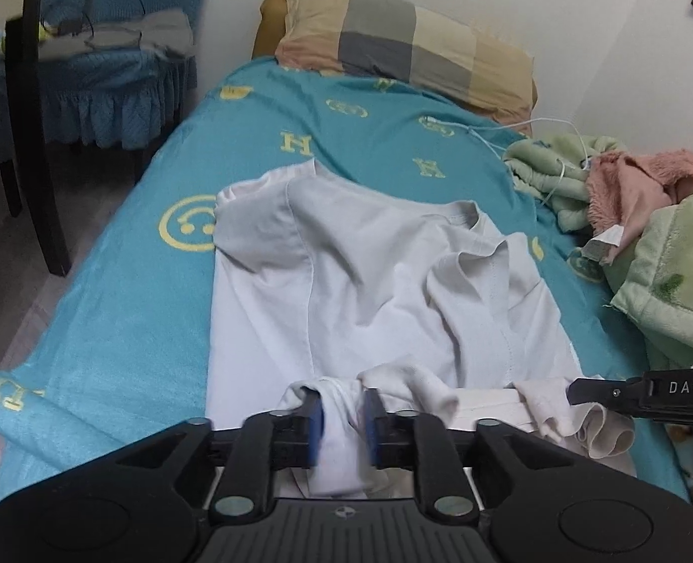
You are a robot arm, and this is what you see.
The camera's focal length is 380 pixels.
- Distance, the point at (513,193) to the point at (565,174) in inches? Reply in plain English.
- Around 7.0 inches.
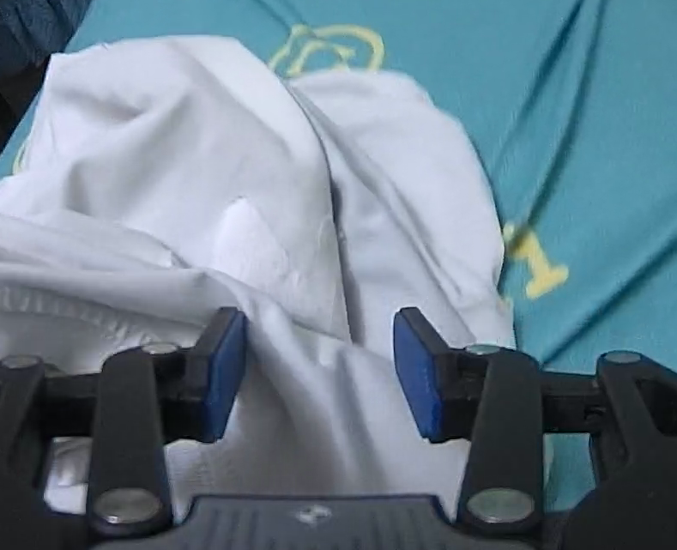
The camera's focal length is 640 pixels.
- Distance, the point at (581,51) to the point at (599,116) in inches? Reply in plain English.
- Around 1.6 inches.
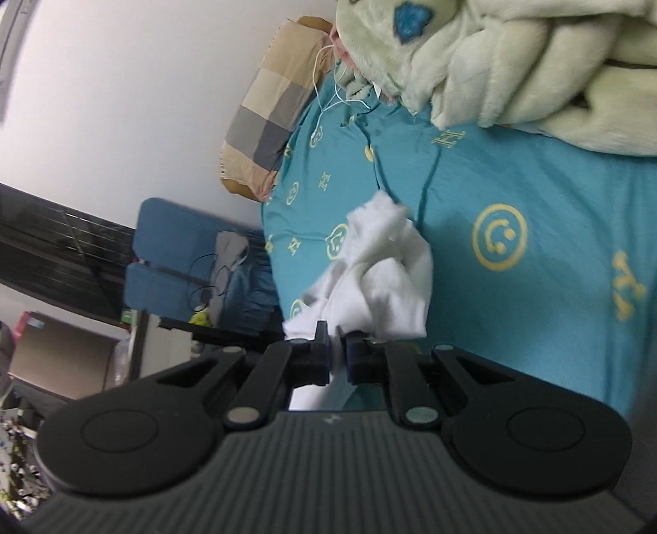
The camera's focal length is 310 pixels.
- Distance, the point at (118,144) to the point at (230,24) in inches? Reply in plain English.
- Around 29.5 inches.
